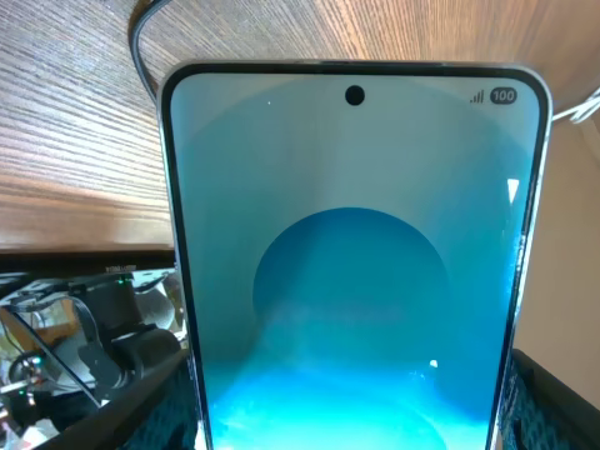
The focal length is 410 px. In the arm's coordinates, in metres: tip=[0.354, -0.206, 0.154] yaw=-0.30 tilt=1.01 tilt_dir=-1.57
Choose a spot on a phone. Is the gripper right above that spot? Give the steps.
Phone: pixel (355, 168)
Where the gripper would land: (350, 369)
Offset right in the image ≈ 0.018 m
Offset up in the image ≈ 0.027 m
Image right, in the arm's axes = (cos(yaw), sin(yaw)) = (cos(-0.30), sin(-0.30)) = (0.955, -0.296)
Image up, in the arm's axes = (-sin(yaw), cos(yaw)) = (0.296, 0.955)
Move = offset right · image right + offset up · image up = 0.018 · (0.955, -0.296) + 0.027 · (0.296, 0.955) = (0.025, 0.020) m
New position = tip + move = (0.354, -0.206) + (0.025, 0.020) = (0.379, -0.186) m
Distance to move = √(0.025² + 0.020²) = 0.032 m
Lined up (within 0.02 m)? 0.032 ≥ 0.02, so no
